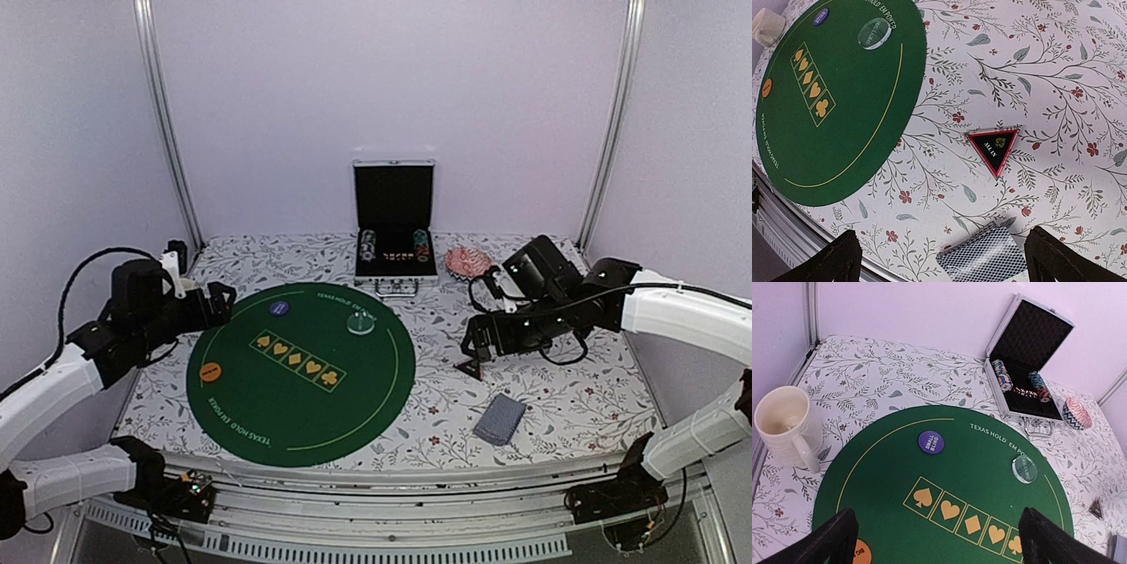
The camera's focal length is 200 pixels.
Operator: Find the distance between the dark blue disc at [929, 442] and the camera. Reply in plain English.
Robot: The dark blue disc at [929, 442] lies at roughly 35.2 cm from the camera.
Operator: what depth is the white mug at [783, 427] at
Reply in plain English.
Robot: Looking through the camera, the white mug at [783, 427] is about 26.4 cm away.
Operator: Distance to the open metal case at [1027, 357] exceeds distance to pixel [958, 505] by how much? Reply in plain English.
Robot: The range offset of the open metal case at [1027, 357] beyond pixel [958, 505] is 25.2 cm.
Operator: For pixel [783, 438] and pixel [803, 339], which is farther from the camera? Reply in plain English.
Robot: Given pixel [783, 438] and pixel [803, 339], the farther one from the lens is pixel [803, 339].
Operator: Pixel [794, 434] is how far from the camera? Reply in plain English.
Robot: In this image, the depth of pixel [794, 434] is roughly 21.2 cm.
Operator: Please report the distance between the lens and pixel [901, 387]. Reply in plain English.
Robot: Pixel [901, 387] lies at roughly 42.4 cm from the camera.
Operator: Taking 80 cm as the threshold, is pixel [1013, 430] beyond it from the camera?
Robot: No
